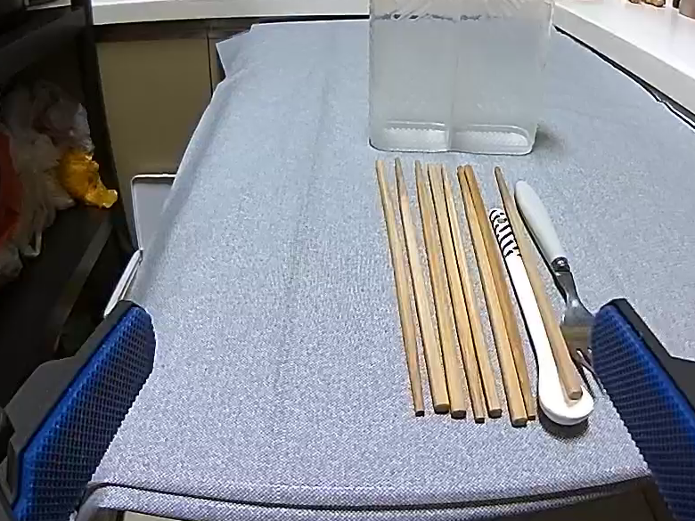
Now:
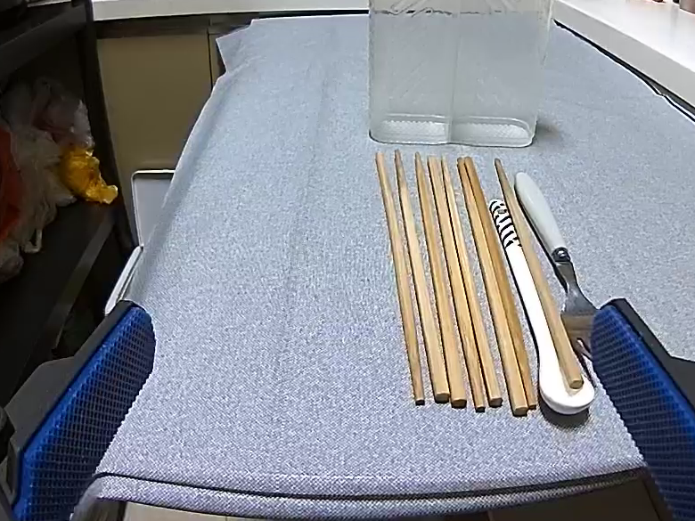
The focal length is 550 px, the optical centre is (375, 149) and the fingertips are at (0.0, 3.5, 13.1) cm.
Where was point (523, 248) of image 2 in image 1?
[523, 257]
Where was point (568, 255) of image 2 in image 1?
[568, 265]
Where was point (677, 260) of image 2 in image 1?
[676, 270]
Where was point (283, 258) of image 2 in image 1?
[283, 268]
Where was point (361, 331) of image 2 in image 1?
[361, 341]
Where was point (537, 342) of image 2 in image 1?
[537, 353]
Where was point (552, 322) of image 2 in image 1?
[552, 333]
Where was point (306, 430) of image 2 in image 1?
[307, 441]
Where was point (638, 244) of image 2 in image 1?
[637, 254]
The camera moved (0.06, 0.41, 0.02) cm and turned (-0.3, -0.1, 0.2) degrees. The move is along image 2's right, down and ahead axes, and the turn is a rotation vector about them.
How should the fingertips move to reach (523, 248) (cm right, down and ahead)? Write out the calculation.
Match in image 1: (523, 257)
Lens distortion: small
Corrected for the turn = (523, 257) rotated by (0.3, 0.1, -0.2) degrees = (524, 254)
Parallax in y = 254 - 248 = 6 px, too small to triangulate
Depth ~ 31.6 cm
Right of the camera ~ 8.8 cm
Down from the camera ~ 5.9 cm
From the fingertips = (right, down, depth) - fingertips = (8.8, 5.9, 31.6) - (0.0, 3.5, 13.1) = (8.8, 2.4, 18.5) cm
Would the fingertips close on that exact spot? no
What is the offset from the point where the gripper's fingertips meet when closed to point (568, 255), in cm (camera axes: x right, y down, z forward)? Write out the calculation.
Match in image 1: (568, 265)
Lens distortion: small
Corrected for the turn = (568, 265) rotated by (0.3, 0.1, -0.2) degrees = (569, 261)
Parallax in y = 261 - 255 = 6 px, too small to triangulate
Depth ~ 30.1 cm
Right of the camera ~ 11.2 cm
Down from the camera ~ 6.2 cm
From the fingertips = (right, down, depth) - fingertips = (11.2, 6.2, 30.1) - (0.0, 3.5, 13.1) = (11.2, 2.7, 17.0) cm
Would the fingertips close on that exact spot? no
